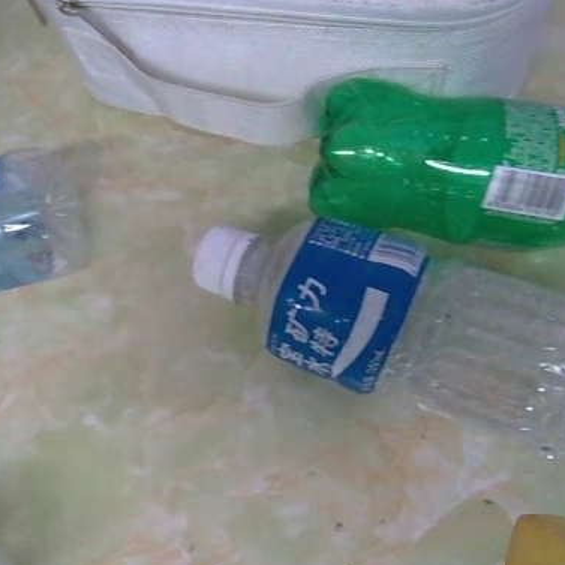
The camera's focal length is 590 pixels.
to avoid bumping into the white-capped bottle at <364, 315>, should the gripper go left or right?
Left
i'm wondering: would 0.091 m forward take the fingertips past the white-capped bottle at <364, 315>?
No
